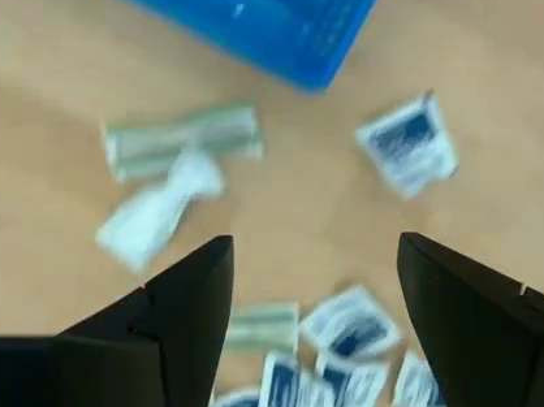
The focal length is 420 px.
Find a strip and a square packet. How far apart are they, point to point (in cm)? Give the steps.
Strip: pixel (181, 143), depth ≈ 24.3 cm
Square packet: pixel (409, 143), depth ≈ 24.1 cm
Gap in the image plane ≈ 13.0 cm
Depth gap = 24.3 − 24.1 = 0.2 cm
Straight-line distance = √(gap in the image plane² + depth gap²) = √(13.0² + 0.2²) = 13.0 cm
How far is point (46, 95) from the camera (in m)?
0.237
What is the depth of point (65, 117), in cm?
24.0
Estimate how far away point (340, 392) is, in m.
0.274
